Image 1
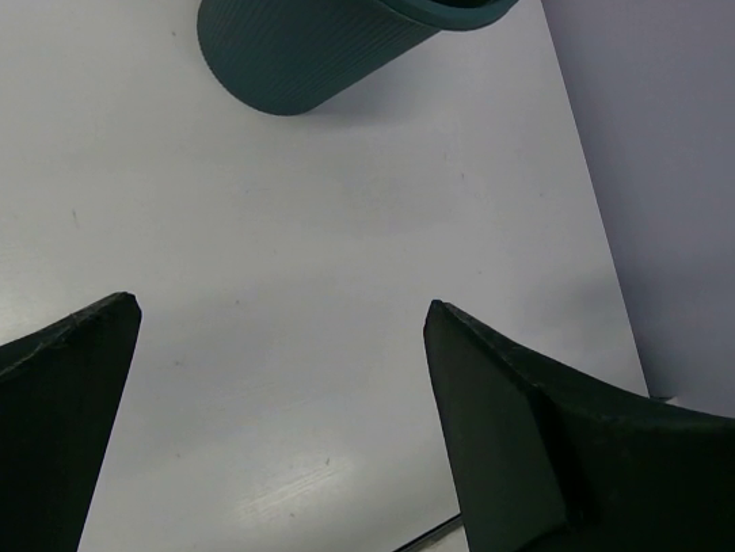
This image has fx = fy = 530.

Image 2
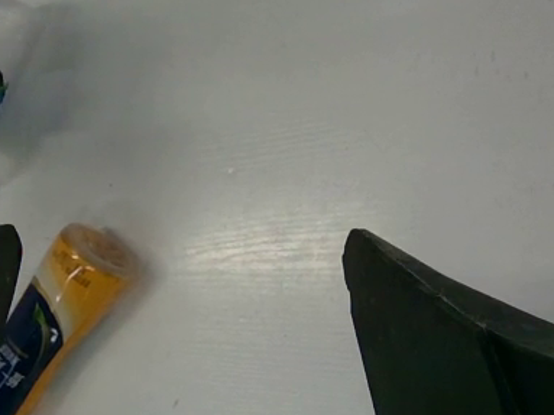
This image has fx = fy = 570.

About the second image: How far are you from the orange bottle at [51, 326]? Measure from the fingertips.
29.7 centimetres
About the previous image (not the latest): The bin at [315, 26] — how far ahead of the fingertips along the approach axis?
28.7 centimetres
